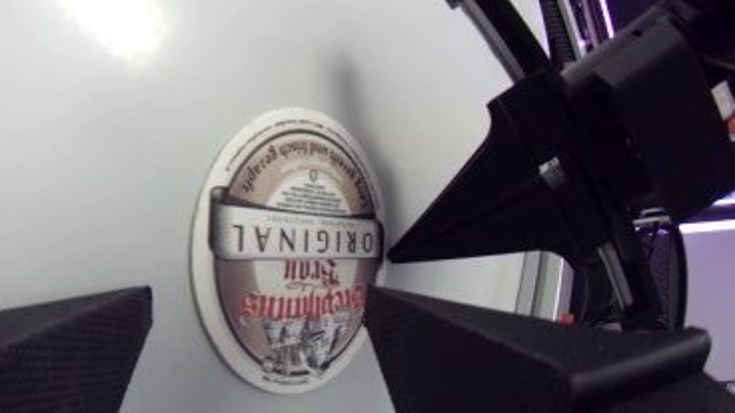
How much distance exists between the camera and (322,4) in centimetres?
16.7

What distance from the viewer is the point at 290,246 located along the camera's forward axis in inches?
5.79

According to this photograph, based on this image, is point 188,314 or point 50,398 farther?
point 188,314

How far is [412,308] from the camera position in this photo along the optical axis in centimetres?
9.8

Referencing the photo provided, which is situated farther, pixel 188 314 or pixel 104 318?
pixel 188 314

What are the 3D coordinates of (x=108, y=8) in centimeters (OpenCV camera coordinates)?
(-6.3, -5.1, 9.3)

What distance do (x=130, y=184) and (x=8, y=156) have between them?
3.2 centimetres

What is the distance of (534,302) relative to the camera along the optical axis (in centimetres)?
39.1

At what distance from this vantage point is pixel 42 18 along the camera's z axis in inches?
3.10

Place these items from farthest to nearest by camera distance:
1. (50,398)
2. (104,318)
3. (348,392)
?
(348,392) → (104,318) → (50,398)

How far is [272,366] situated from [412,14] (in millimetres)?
190

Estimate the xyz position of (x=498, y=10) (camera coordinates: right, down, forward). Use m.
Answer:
(0.055, -0.074, 0.163)

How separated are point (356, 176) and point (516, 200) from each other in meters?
0.063

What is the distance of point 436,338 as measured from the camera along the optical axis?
8.7cm

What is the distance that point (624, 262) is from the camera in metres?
0.172

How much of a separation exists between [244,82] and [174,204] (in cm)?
4.5

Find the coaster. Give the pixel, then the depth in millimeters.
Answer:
(290, 244), 147 millimeters

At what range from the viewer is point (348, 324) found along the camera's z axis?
17.3 centimetres
